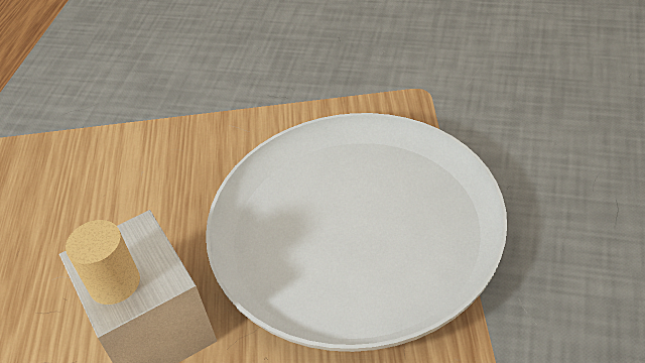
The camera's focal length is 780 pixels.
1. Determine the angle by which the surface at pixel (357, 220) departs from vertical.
Roughly 90 deg.
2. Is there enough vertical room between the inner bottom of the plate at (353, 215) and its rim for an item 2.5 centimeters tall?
No.
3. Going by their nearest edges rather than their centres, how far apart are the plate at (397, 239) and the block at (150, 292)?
Roughly 1.6 centimeters.
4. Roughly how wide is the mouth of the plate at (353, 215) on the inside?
Roughly 18.8 centimeters.
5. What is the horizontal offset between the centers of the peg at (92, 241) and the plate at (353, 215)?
Roughly 15.1 centimeters.
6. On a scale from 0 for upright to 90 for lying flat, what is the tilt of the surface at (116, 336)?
Roughly 0 deg.
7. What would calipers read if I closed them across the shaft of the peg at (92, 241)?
Roughly 2.9 centimeters.
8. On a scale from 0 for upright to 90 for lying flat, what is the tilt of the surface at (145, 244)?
Roughly 90 deg.
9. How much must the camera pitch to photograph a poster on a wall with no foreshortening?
Roughly 48 deg.
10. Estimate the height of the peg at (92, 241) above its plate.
Roughly 3.8 centimeters.
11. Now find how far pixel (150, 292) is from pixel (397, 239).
Roughly 16.4 centimeters.
